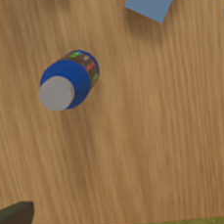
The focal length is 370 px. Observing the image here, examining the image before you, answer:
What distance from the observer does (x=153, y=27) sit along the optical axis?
435mm

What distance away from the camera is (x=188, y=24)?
0.429m

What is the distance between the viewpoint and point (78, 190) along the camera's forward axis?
20.00 inches

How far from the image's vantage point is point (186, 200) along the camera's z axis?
1.630 ft

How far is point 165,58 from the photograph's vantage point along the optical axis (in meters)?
0.444

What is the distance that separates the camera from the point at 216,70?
44.2 centimetres

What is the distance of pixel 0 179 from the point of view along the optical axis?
51.5 centimetres

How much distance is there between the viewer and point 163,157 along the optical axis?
0.482m
